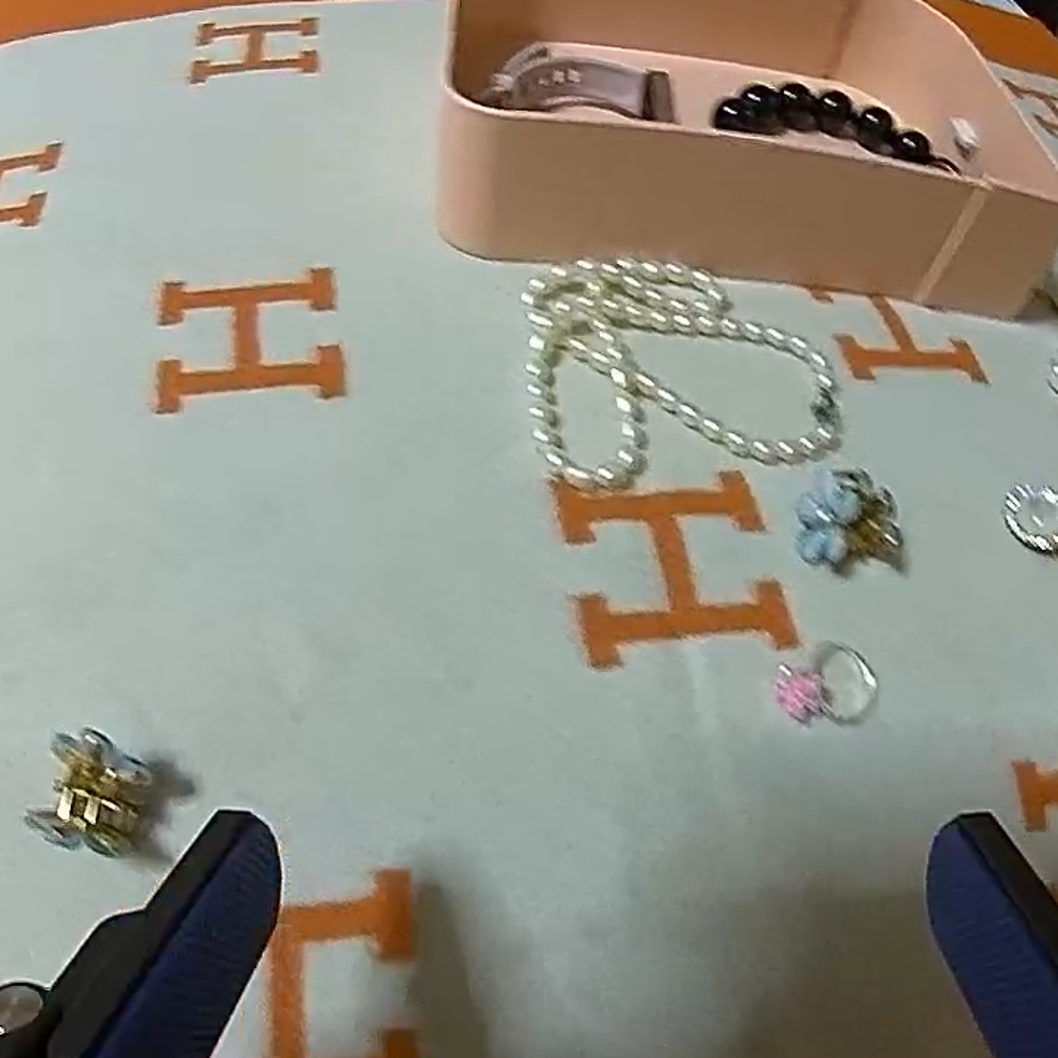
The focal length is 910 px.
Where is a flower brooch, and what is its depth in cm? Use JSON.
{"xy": [845, 515], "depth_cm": 19.4}
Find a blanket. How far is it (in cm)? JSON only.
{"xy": [335, 646], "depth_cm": 16.9}
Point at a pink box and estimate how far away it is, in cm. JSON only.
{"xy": [746, 204], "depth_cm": 21.3}
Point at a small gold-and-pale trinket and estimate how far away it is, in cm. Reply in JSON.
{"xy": [99, 790], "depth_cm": 13.7}
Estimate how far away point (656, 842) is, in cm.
16.2
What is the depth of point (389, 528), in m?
0.18
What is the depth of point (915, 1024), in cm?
15.1
